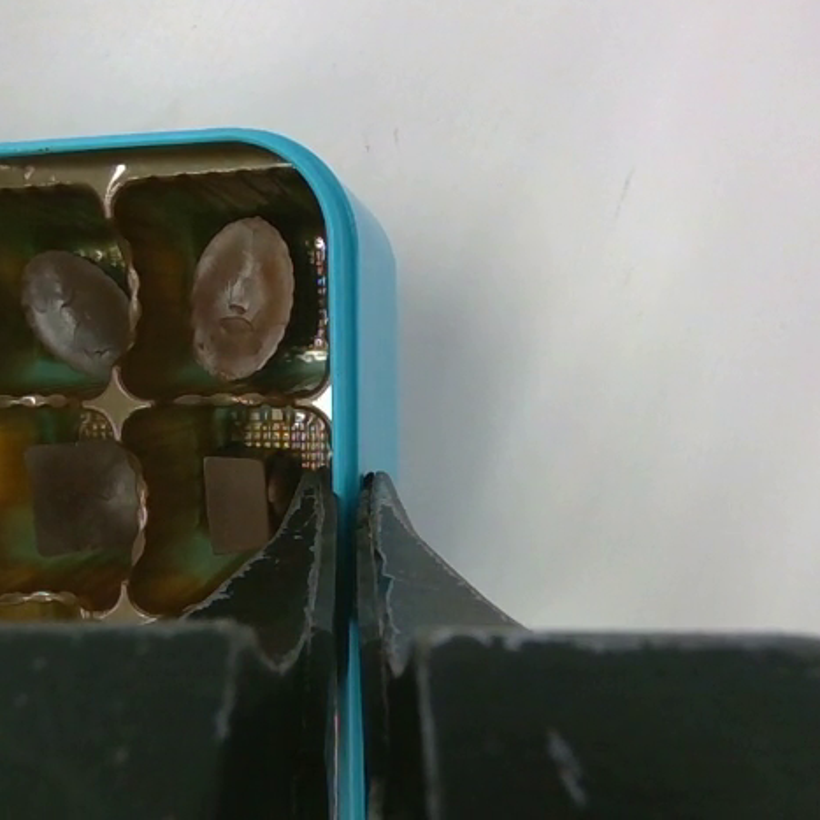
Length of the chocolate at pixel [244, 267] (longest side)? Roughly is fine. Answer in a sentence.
At its longest, the chocolate at pixel [244, 267] measures roughly 33 millimetres.
